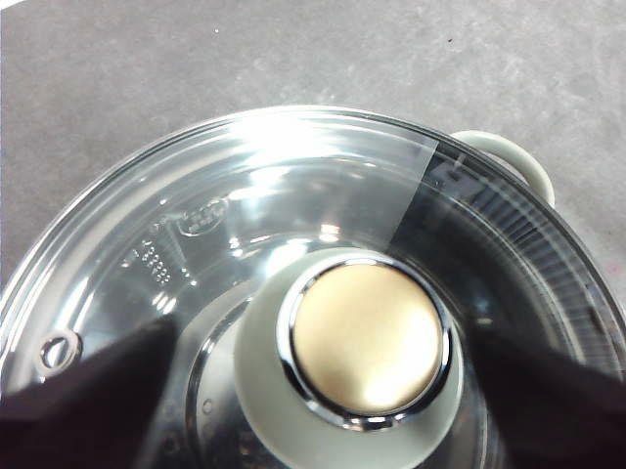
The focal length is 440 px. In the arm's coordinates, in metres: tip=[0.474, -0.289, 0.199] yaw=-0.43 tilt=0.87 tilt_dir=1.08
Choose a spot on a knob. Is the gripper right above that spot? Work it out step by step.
Knob: at (357, 357)
Where the gripper would land: (319, 324)
Gap right in the image ~ 0.008 m
Gap up in the image ~ -0.013 m
Image right, in the arm's axes = (cos(yaw), sin(yaw)) = (cos(-0.43), sin(-0.43)) = (0.909, -0.417)
Image up, in the arm's axes = (-sin(yaw), cos(yaw)) = (0.417, 0.909)
Move = gap right * image right + gap up * image up = 0.008 * (0.909, -0.417) + (-0.013) * (0.417, 0.909) = (0.002, -0.015) m
Goal = tip + move = (0.474, -0.289) + (0.002, -0.015) = (0.476, -0.304) m
Distance to move = sqrt(0.002**2 + (-0.015)**2) = 0.015 m
Lined up (within 0.02 m)? 0.015 < 0.02, so yes
